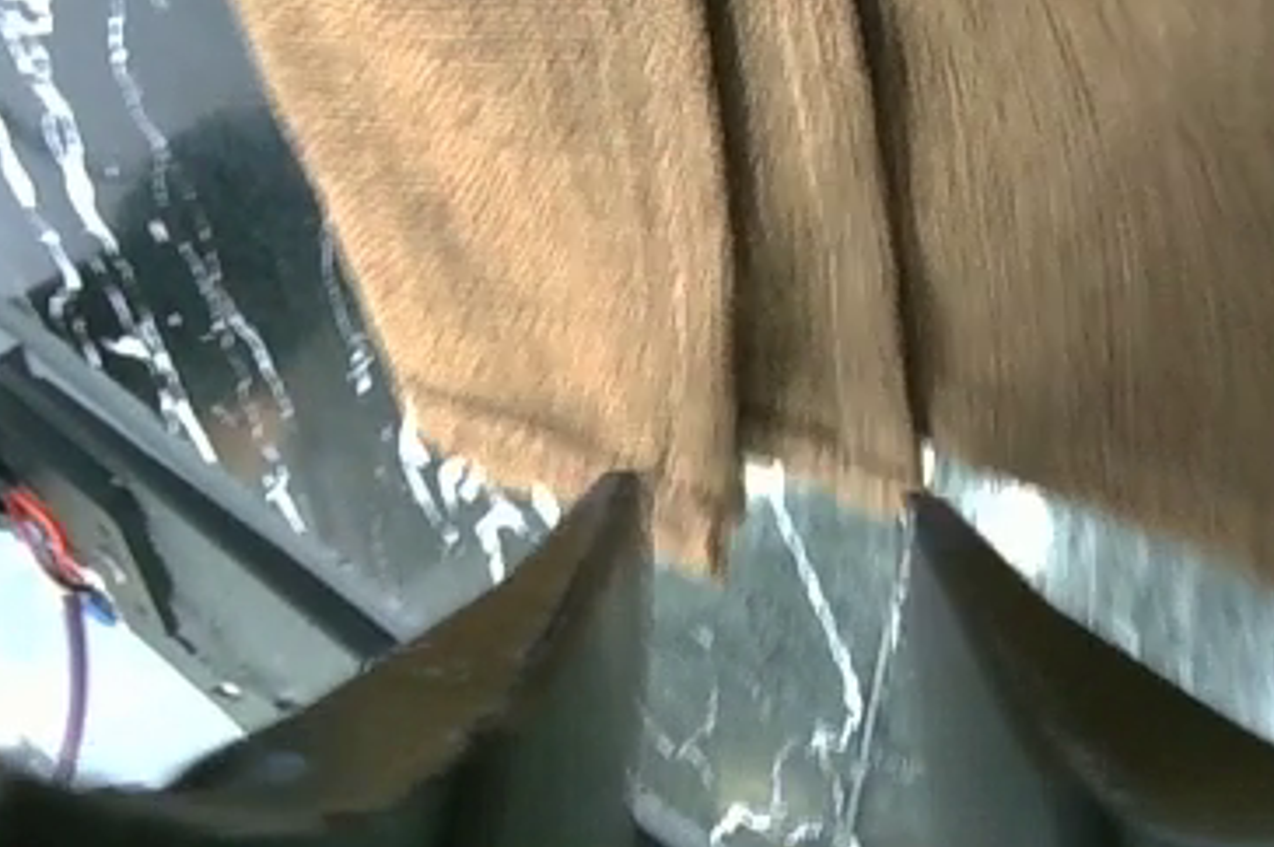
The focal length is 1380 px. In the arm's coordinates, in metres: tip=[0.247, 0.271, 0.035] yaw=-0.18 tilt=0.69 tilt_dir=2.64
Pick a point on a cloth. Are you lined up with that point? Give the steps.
Cloth: pixel (1181, 1)
Spot straight below the gripper: (845, 445)
Gap right in the image ≈ 0.029 m
Gap up in the image ≈ 0.062 m
Image right, in the arm's axes = (cos(yaw), sin(yaw)) = (cos(-0.18), sin(-0.18)) = (0.984, -0.179)
Image up, in the arm's axes = (-sin(yaw), cos(yaw)) = (0.179, 0.984)
Move = gap right · image right + gap up · image up = 0.029 · (0.984, -0.179) + 0.062 · (0.179, 0.984) = (0.040, 0.056) m
Goal = tip + move = (0.247, 0.271) + (0.040, 0.056) = (0.287, 0.327) m
Distance to move = √(0.040² + 0.056²) = 0.069 m
Lined up (within 0.02 m)? 0.069 ≥ 0.02, so no
